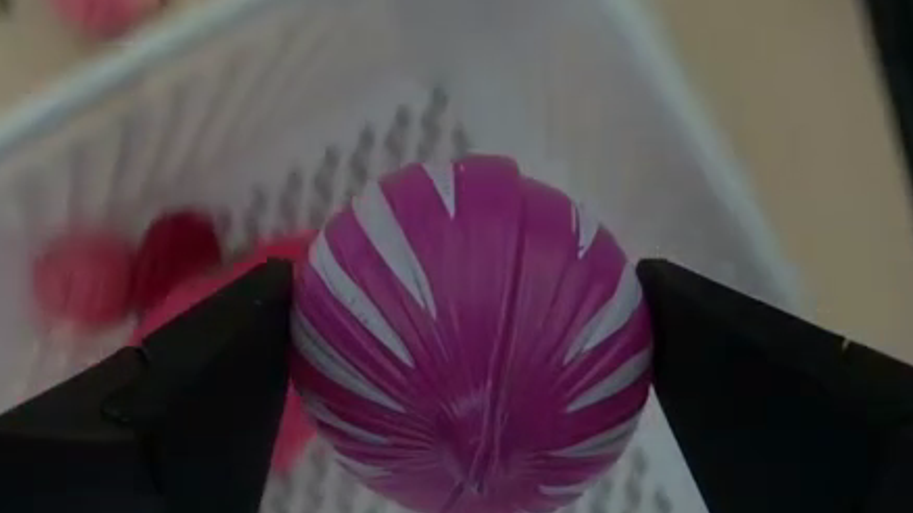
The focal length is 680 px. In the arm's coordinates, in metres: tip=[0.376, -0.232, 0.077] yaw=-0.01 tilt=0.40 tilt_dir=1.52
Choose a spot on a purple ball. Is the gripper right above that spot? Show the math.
Purple ball: pixel (472, 365)
Going straight down, the gripper lands at: (467, 295)
Offset right in the picture ≈ -0.002 m
Offset up in the picture ≈ -0.006 m
Picture right, in the arm's axes = (cos(yaw), sin(yaw)) = (cos(-0.01), sin(-0.01)) = (1.000, -0.010)
Picture up, in the arm's axes = (-sin(yaw), cos(yaw)) = (0.010, 1.000)
Move = offset right × picture right + offset up × picture up = -0.002 × (1.000, -0.010) + (-0.006) × (0.010, 1.000) = (-0.002, -0.006) m
Target = tip + move = (0.376, -0.232) + (-0.002, -0.006) = (0.374, -0.238) m
Length of the move = √((-0.002)² + (-0.006)²) = 0.006 m
Lined up (within 0.02 m)? 0.006 < 0.02, so yes
